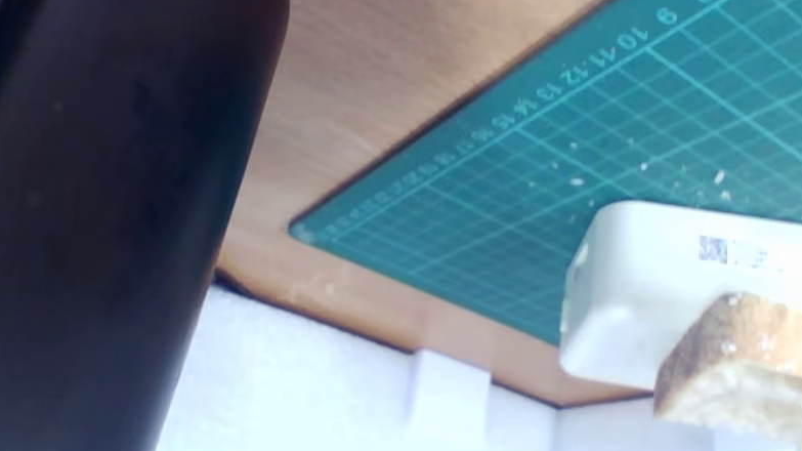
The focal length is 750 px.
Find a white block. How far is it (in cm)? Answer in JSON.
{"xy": [450, 383], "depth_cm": 69.2}
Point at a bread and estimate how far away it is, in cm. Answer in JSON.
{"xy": [746, 386], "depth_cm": 35.3}
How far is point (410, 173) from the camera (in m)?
0.40
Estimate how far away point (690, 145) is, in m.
0.34
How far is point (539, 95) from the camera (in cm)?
32.5
